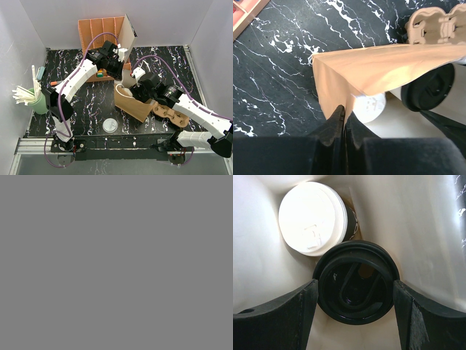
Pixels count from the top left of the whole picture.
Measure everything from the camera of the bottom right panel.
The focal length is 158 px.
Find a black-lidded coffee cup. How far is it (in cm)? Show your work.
Pixel: (356, 284)
Endpoints: (345, 323), (364, 241)
Size in the image = sqrt((364 - 345)^2 + (323 - 241)^2) = 84 px
Physical size ≈ 8.2 cm
Depth = focal length * physical size / size in the image = 158 * 8.2 / 84 = 15.4 cm
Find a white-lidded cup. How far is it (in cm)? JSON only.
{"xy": [313, 218], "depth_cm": 18.2}
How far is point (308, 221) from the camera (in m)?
0.18
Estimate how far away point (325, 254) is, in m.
0.15
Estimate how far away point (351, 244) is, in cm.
14.5
